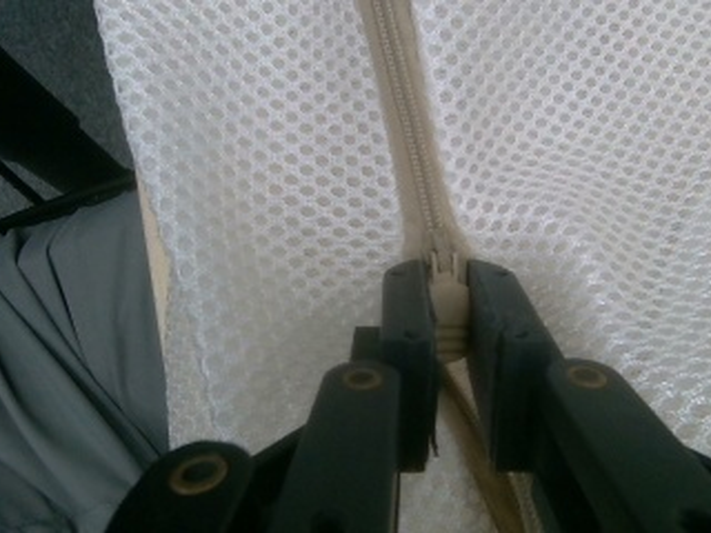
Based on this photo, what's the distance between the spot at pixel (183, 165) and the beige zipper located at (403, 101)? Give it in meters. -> 0.046 m
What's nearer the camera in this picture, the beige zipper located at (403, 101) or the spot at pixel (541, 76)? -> The beige zipper located at (403, 101)
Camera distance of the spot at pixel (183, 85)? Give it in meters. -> 0.099 m
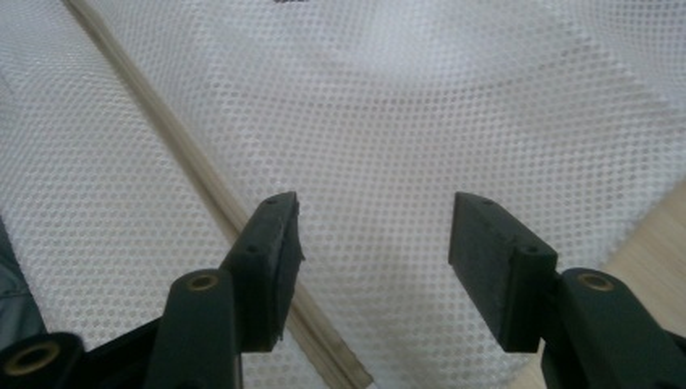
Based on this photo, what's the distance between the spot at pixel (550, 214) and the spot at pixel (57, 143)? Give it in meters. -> 0.259 m
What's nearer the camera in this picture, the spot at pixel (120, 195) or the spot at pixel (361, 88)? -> The spot at pixel (120, 195)
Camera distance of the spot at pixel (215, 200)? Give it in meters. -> 0.175 m
